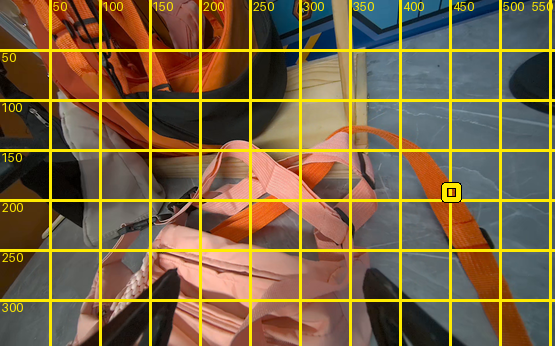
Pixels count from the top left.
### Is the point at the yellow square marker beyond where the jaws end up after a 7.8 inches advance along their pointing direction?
Nope

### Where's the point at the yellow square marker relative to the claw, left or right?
Right

